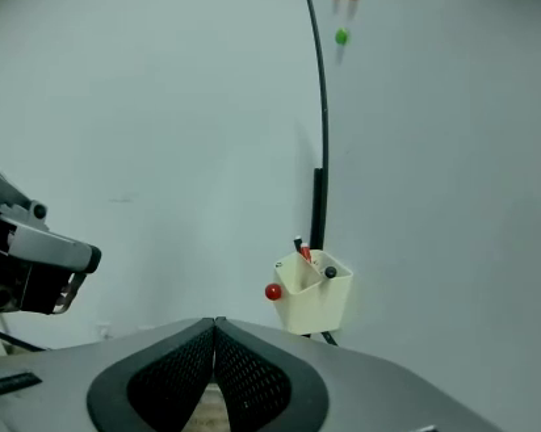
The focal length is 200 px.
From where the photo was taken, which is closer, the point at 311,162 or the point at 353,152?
the point at 353,152

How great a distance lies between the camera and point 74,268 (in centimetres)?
10.3

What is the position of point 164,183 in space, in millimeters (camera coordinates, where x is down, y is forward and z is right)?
(-127, 663, -389)

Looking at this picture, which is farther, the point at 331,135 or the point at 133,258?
the point at 133,258

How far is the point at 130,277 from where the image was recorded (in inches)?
26.01

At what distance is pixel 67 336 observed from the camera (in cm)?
58.5

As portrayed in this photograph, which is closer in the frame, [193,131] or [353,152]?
[353,152]

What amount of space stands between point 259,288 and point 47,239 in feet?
2.53

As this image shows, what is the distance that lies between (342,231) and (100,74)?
41.27 inches

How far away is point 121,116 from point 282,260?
0.80 m

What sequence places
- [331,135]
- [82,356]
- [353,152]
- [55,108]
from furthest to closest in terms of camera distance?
[55,108] → [331,135] → [353,152] → [82,356]

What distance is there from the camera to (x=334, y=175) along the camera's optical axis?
0.36 m

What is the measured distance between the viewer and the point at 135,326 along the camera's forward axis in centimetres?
68.4

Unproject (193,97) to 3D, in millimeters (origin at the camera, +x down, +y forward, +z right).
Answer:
(-460, 655, -273)

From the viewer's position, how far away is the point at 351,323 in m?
0.29

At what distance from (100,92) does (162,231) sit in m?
0.66

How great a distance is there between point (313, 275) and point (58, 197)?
3.287ft

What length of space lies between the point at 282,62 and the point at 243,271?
34.49 inches

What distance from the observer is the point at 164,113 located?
634mm

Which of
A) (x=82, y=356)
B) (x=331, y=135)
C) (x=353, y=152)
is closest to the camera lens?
(x=82, y=356)

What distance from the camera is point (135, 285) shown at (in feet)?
2.20

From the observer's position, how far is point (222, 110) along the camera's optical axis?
688 mm

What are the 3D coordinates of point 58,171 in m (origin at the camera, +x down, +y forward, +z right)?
(-0.205, 0.530, -0.882)
